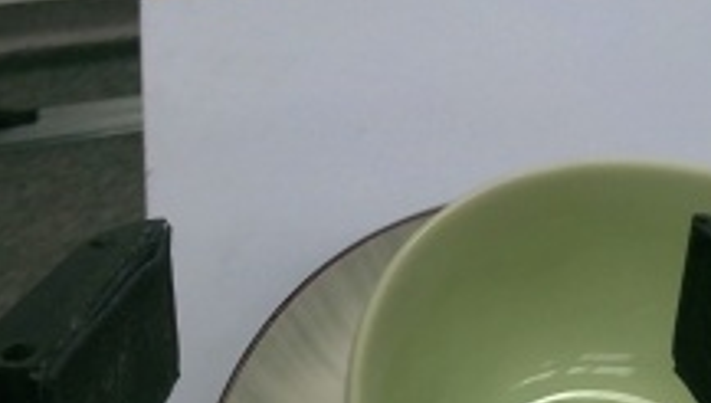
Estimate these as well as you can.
Which of the spot at (430, 188) or the spot at (624, 401) is the shorter distance from the camera?

The spot at (624, 401)

Which of the spot at (99, 106) or the bowl located at (578, 368) is the shorter distance from the camera?

The bowl located at (578, 368)

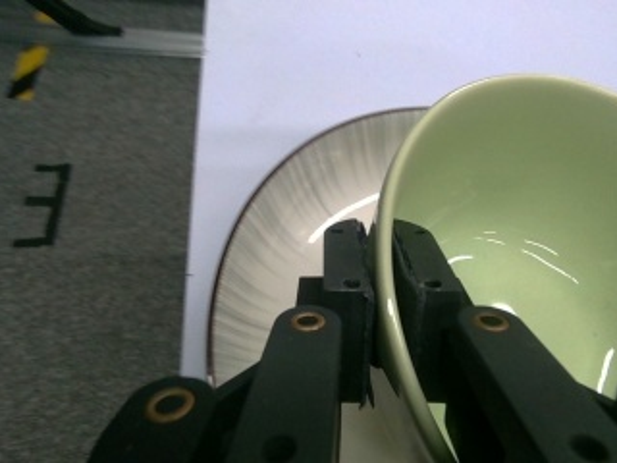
Which of the spot at (346, 51) or the pale green bowl located at (558, 259) is the shorter distance from the camera?

The pale green bowl located at (558, 259)

Which of the spot at (494, 163) or the grey striped plate located at (294, 213) is the shorter distance from the camera?

The spot at (494, 163)

